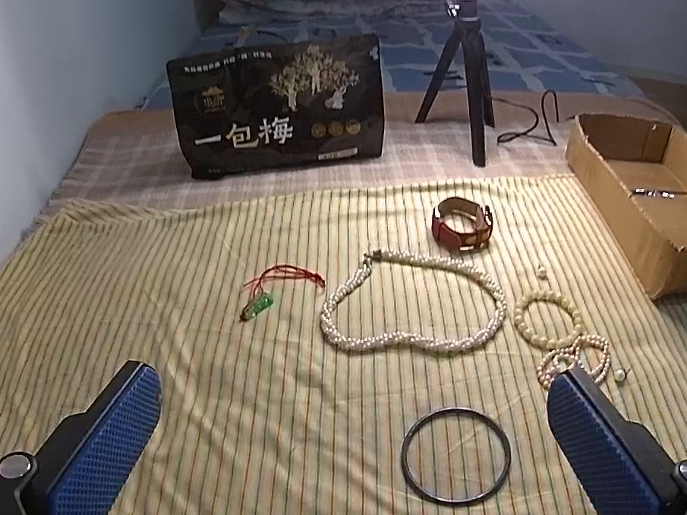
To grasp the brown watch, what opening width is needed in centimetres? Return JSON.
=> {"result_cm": 5.9}
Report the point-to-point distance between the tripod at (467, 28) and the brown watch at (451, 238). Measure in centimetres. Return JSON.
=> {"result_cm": 26.3}
